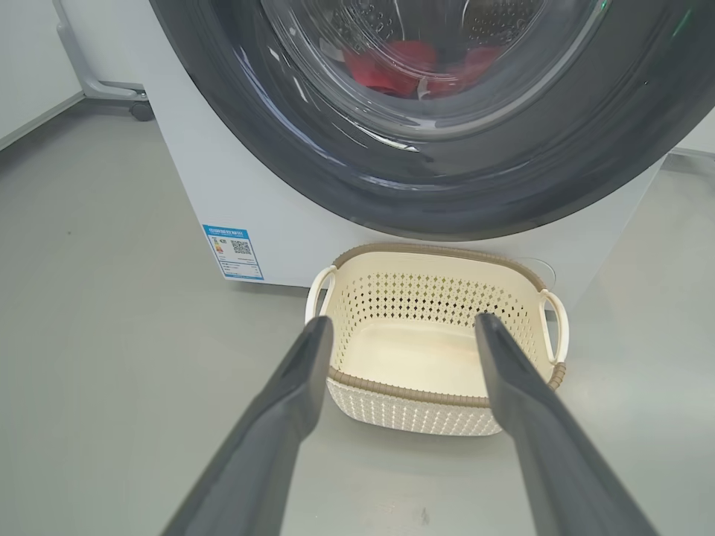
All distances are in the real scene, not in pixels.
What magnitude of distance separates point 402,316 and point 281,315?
20.0 centimetres

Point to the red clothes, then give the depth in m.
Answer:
(399, 67), 0.413 m

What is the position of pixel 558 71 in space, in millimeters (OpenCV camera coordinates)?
(195, -192, 340)

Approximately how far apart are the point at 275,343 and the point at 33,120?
0.903 m

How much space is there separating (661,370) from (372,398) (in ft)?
1.644

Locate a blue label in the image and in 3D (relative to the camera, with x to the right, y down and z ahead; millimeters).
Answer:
[234, 252], at (-184, -22, 579)

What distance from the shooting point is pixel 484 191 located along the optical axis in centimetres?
37.8

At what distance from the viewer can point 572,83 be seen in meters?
0.316

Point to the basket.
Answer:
(369, 383)

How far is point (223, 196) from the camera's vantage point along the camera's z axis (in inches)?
20.03

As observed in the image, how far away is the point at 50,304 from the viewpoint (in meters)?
0.638

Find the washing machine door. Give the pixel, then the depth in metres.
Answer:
(517,171), 0.360 metres

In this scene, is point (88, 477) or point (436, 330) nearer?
point (88, 477)

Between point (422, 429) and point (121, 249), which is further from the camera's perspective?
point (121, 249)

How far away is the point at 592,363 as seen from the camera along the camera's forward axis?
0.533 m

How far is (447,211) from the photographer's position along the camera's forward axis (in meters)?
0.372

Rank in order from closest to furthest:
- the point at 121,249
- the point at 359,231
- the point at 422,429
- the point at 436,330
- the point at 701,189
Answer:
the point at 422,429 → the point at 359,231 → the point at 436,330 → the point at 121,249 → the point at 701,189

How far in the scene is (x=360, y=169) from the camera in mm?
396

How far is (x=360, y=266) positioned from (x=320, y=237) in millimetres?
72

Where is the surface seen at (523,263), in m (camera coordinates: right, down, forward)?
(0.241, -0.005, 0.506)

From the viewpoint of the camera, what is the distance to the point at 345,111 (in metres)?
0.385
